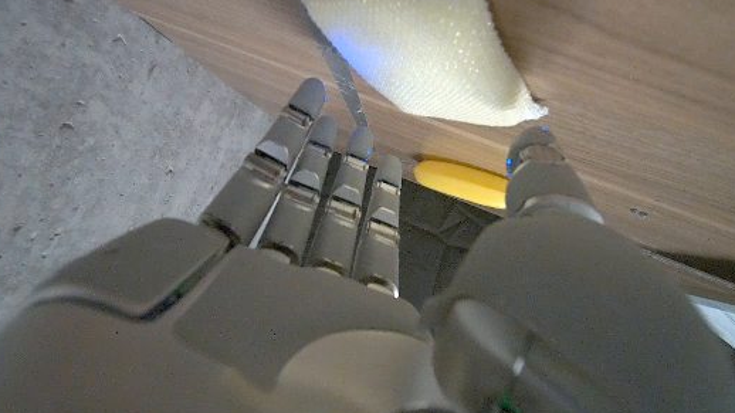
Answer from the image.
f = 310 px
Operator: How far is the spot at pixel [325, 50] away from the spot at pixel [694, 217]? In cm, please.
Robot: Around 29.2 cm.
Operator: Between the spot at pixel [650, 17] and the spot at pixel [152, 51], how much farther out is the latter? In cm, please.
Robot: Around 22.0 cm.
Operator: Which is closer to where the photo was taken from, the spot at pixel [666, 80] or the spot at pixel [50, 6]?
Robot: The spot at pixel [666, 80].
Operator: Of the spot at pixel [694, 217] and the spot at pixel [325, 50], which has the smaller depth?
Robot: The spot at pixel [325, 50].
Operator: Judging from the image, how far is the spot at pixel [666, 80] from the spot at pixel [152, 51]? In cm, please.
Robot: Around 40.1 cm.
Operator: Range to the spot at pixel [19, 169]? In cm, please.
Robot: Around 23.7 cm.
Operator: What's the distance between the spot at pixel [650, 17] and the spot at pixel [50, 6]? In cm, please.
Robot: Around 35.5 cm.
